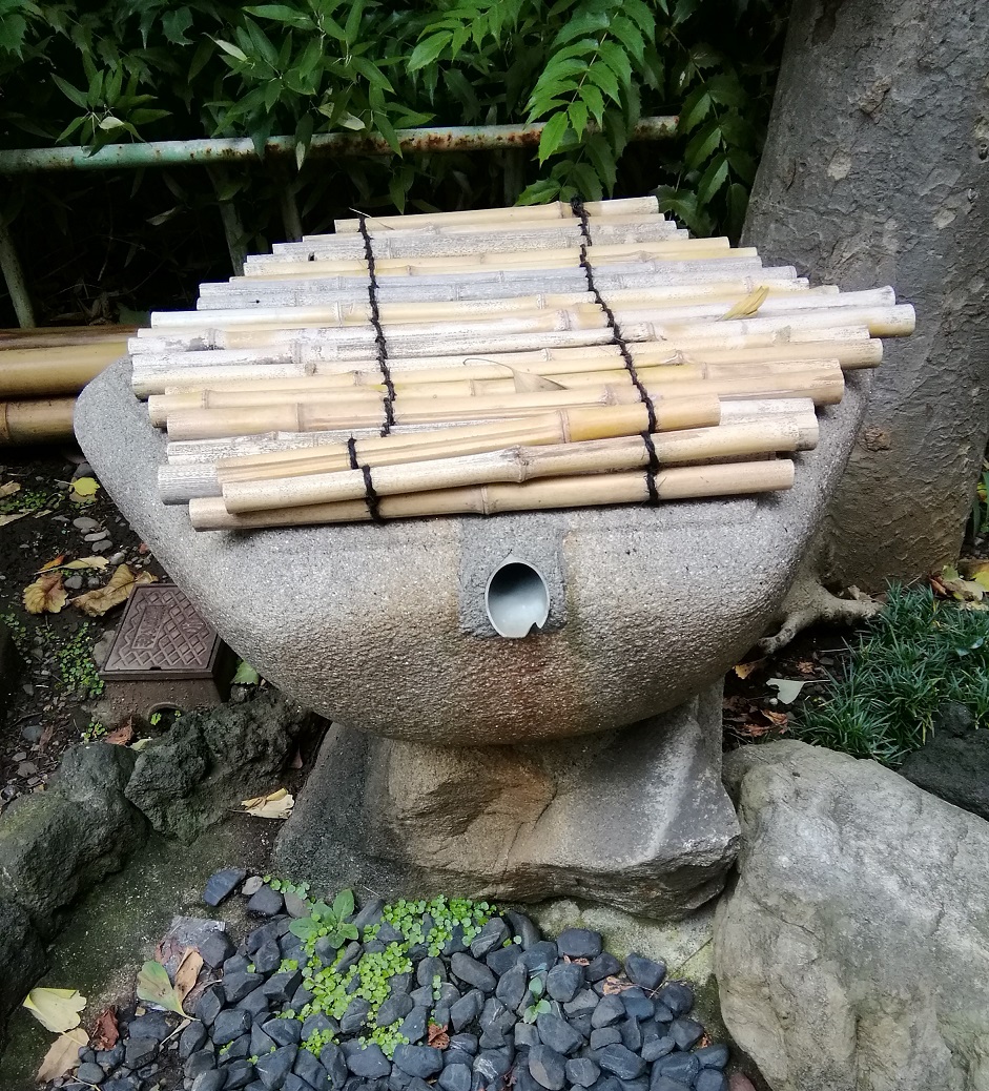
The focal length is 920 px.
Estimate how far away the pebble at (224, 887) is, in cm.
204.9
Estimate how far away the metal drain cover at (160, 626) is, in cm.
240.8
